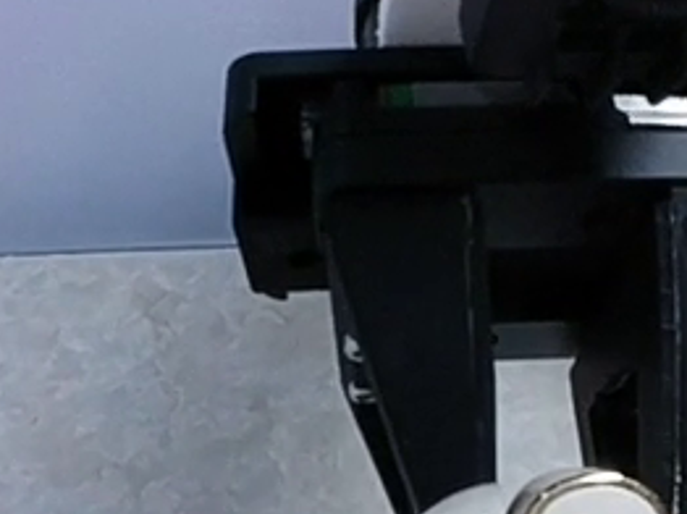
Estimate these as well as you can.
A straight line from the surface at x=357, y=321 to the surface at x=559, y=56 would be 4.7 centimetres long.
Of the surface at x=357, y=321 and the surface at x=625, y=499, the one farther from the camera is the surface at x=357, y=321.
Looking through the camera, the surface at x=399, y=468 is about 12.2 centimetres away.
